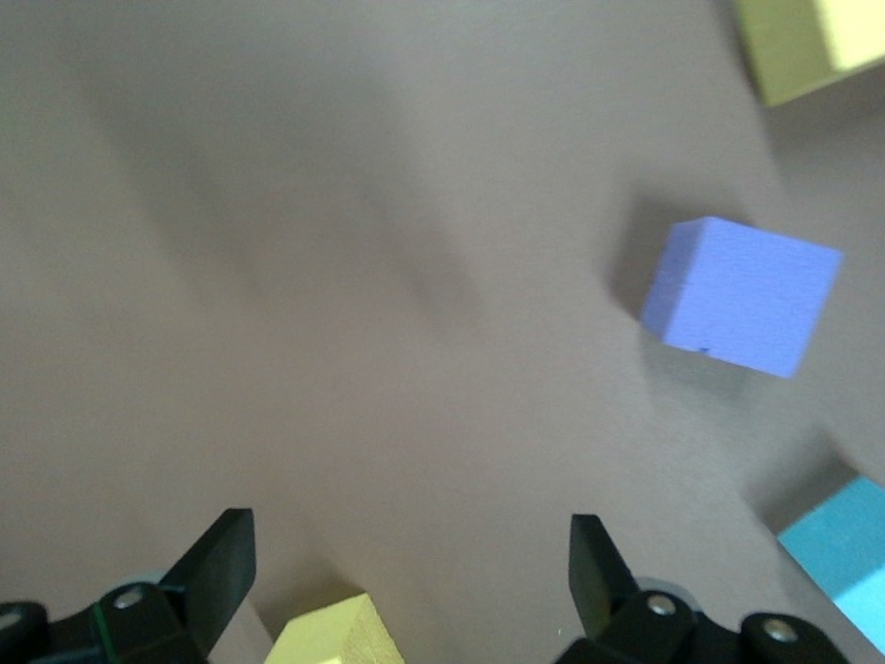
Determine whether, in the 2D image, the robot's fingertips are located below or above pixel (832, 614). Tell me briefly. The robot's fingertips appear above pixel (832, 614) in the 2D image.
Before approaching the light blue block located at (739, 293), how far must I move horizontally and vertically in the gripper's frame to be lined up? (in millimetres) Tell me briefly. Move the gripper 139mm to the right and 75mm up.
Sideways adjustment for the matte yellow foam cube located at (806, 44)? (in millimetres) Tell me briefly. About 164mm to the right.
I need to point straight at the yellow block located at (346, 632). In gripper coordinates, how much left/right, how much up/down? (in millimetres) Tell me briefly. It's 49mm to the left and 122mm down.
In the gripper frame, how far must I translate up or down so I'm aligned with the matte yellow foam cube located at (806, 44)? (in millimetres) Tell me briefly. Estimate: 181mm up.
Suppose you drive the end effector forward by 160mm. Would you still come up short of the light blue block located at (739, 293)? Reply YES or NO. NO
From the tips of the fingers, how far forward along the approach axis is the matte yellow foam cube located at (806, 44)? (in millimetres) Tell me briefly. Estimated 80mm.
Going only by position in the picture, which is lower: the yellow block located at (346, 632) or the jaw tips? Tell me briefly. The yellow block located at (346, 632) is lower in the picture.
